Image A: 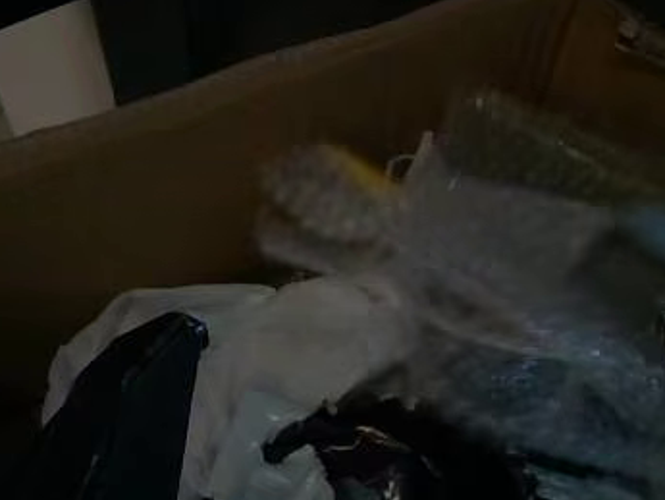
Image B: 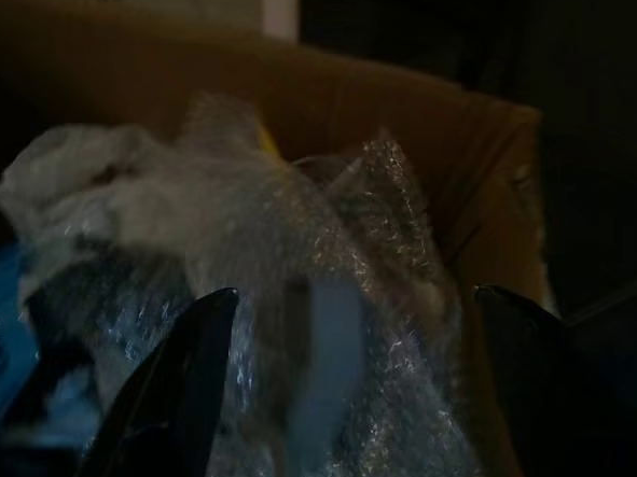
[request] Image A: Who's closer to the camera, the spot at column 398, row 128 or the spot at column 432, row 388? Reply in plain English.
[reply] The spot at column 432, row 388 is in front.
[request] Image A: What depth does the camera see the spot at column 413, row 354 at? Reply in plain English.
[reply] The spot at column 413, row 354 sits about 35.8 cm away.
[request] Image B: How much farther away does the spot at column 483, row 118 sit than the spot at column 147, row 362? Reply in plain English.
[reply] About 23.0 cm.
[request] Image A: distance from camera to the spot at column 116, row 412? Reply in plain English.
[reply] I'd estimate 8.3 cm.
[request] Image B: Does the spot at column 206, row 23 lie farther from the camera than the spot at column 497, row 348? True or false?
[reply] true
